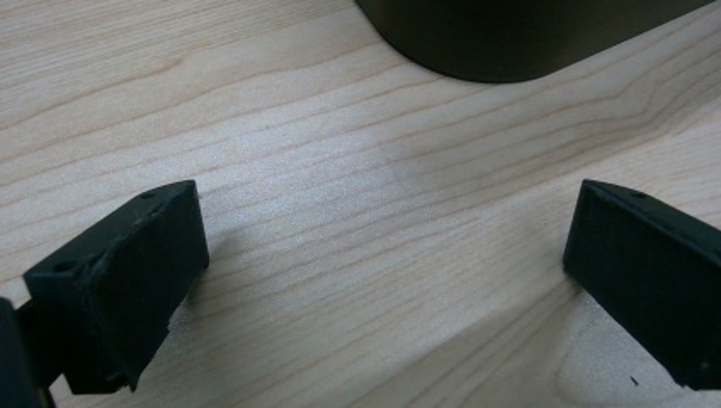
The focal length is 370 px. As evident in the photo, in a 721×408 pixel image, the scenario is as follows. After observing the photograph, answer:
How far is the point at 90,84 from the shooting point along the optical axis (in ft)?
0.383

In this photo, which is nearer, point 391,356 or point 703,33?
point 391,356

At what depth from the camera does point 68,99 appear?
0.114 m

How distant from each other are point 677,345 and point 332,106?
0.320 feet

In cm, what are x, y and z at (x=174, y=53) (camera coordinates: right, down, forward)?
(-6.2, -5.0, 12.2)

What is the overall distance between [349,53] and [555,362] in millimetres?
107

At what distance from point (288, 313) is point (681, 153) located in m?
0.123

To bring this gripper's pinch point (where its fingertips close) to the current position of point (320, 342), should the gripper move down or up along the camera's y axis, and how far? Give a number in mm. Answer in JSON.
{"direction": "down", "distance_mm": 31}

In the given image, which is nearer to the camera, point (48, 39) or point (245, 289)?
point (245, 289)

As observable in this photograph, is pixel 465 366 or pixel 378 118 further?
pixel 378 118

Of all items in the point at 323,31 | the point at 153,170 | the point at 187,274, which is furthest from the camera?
the point at 323,31

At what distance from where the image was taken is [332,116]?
4.45 inches

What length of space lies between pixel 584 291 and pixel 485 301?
0.026m

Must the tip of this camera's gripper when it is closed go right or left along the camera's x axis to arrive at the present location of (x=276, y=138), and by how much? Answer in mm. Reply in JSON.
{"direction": "left", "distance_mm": 35}

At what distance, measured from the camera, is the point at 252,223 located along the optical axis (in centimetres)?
10.0

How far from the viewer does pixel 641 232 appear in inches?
2.54

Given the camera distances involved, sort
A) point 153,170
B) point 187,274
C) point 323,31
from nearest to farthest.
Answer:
point 187,274 < point 153,170 < point 323,31

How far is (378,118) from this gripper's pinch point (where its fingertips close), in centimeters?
2.9

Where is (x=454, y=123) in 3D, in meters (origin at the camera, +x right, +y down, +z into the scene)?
(0.029, -0.025, 0.113)

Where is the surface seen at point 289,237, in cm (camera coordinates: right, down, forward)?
(-1.9, 0.9, 9.9)

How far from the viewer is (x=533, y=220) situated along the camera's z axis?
0.101 m

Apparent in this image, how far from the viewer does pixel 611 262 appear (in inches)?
2.84

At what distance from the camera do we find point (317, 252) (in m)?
0.097

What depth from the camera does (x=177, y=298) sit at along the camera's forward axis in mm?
72

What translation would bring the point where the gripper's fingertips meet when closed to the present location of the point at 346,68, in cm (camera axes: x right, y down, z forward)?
(-1.5, -4.6, 0.9)

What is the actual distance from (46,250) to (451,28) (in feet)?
0.406

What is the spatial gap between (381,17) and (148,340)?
109mm
